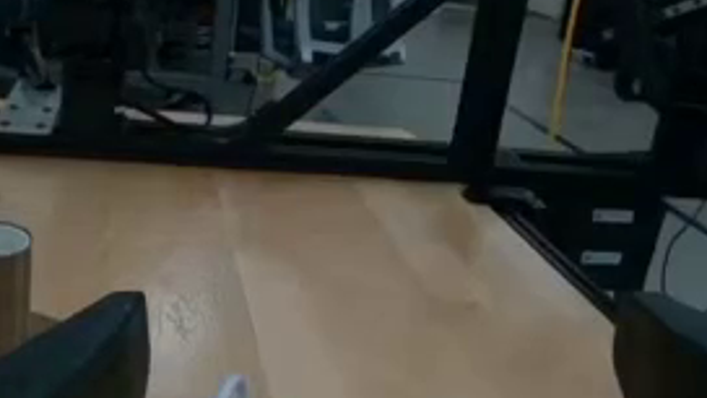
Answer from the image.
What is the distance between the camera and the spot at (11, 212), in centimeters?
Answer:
63.5 centimeters
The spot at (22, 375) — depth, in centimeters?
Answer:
7.7 centimeters
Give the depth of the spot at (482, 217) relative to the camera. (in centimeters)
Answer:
79.5 centimeters
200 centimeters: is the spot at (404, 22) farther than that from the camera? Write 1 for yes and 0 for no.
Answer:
0
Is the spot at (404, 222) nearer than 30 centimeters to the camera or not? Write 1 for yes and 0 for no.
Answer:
0
